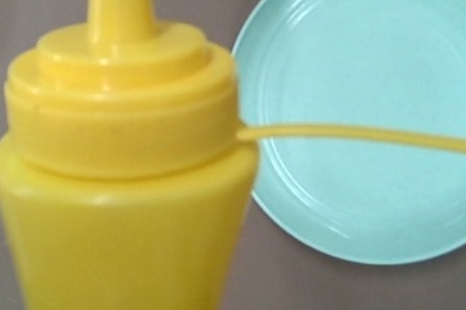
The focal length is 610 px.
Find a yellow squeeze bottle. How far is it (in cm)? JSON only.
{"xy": [124, 171], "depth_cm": 8.7}
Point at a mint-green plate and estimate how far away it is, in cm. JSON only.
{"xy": [383, 34], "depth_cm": 39.5}
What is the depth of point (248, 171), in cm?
9.5
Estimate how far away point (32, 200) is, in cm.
8.7
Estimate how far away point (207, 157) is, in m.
0.093
